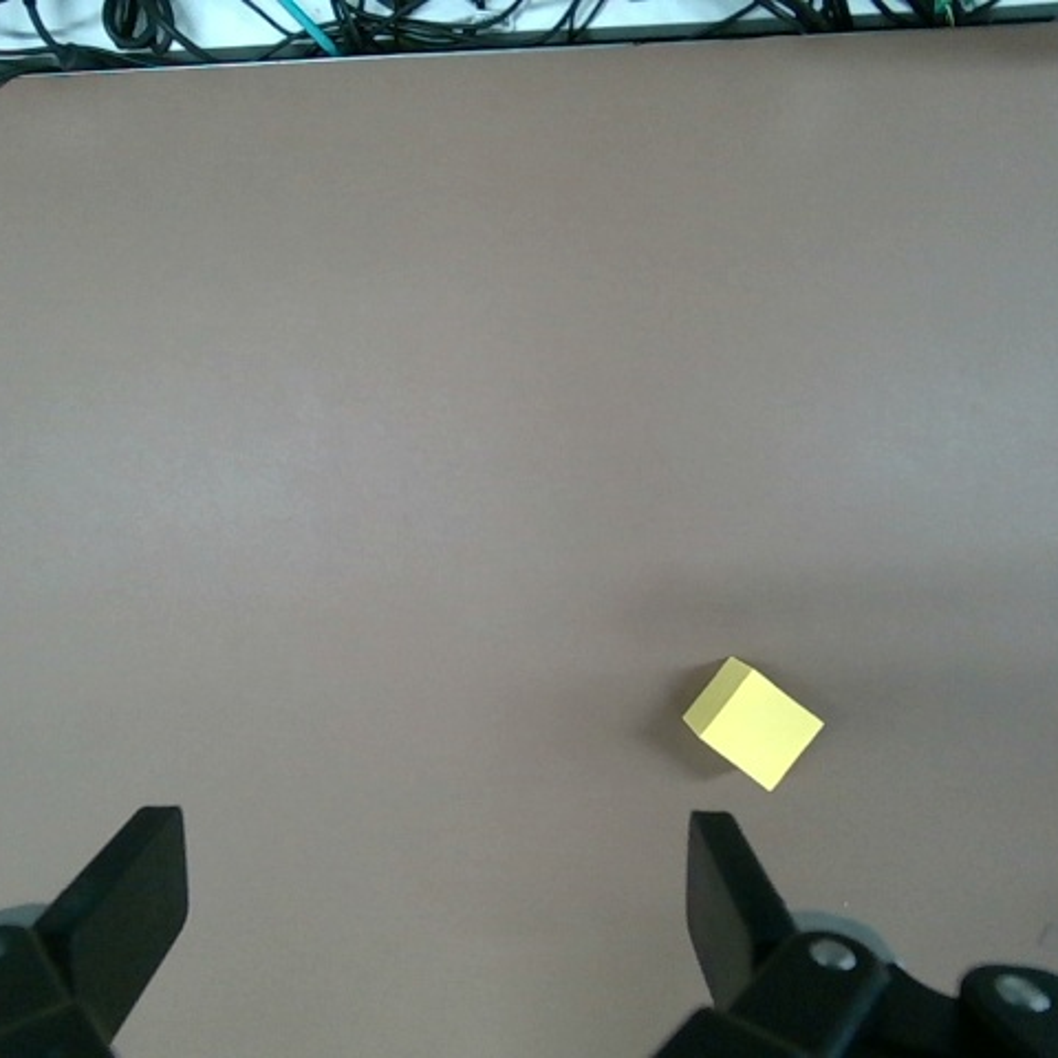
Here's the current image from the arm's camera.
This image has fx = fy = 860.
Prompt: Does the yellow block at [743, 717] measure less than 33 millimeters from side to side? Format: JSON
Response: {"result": false}

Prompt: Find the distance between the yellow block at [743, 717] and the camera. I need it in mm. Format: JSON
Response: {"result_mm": 584}

